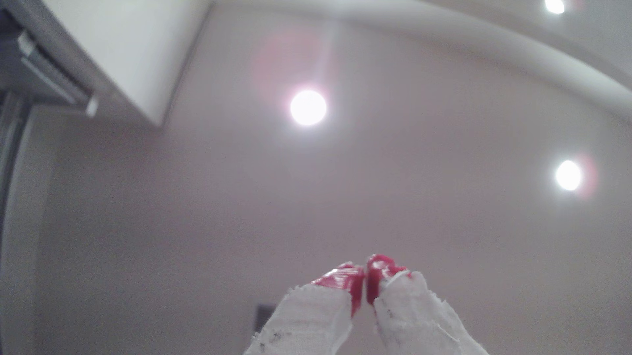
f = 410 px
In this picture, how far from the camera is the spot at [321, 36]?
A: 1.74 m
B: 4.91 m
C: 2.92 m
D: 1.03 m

D

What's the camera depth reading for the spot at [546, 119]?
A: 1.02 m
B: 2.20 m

A

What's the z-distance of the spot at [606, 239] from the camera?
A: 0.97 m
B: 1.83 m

A

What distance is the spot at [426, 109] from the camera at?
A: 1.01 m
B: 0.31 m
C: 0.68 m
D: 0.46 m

A

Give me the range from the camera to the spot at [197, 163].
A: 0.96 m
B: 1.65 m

A

